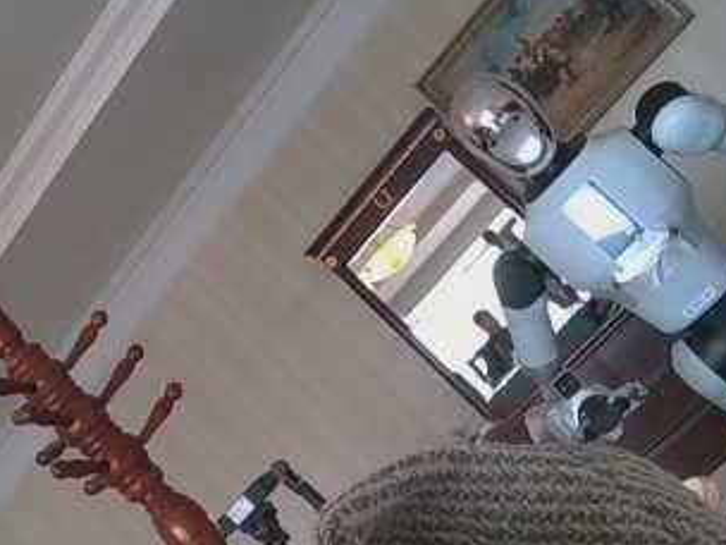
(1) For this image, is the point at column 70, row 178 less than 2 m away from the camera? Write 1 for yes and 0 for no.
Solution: 0
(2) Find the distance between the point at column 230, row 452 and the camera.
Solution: around 4.06 m
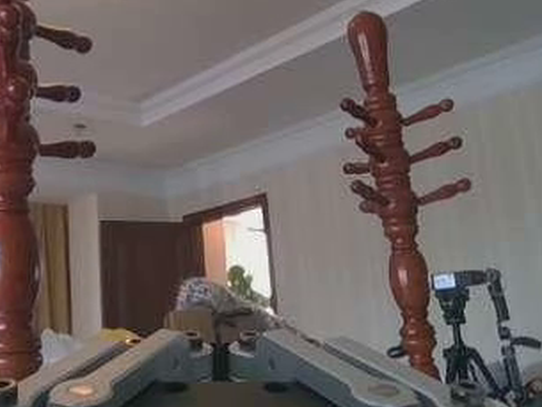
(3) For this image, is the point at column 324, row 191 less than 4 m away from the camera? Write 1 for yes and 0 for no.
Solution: 0
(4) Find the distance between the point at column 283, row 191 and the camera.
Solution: around 5.00 m
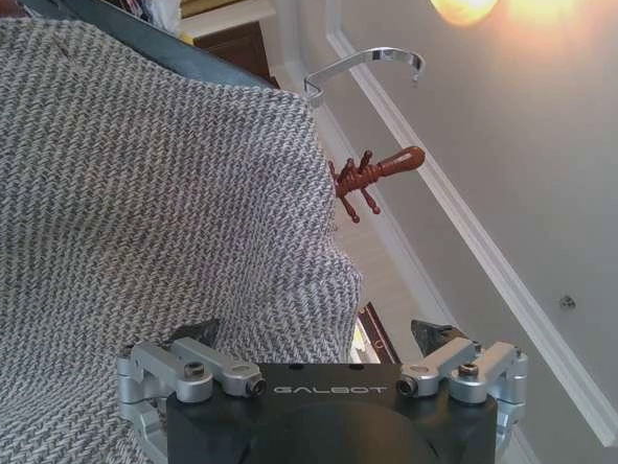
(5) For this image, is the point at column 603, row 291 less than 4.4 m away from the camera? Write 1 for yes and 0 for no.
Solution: 1
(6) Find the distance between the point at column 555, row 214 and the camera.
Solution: around 2.20 m
